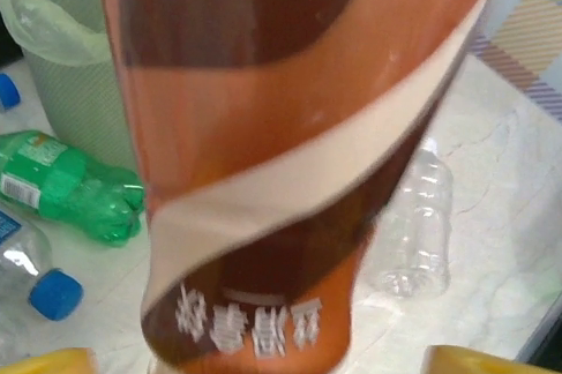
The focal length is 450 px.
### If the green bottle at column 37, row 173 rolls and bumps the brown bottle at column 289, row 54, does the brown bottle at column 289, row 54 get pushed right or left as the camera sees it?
Right

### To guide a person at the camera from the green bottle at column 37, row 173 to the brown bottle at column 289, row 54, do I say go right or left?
Right

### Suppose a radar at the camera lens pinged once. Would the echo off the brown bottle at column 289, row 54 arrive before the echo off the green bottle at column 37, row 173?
Yes

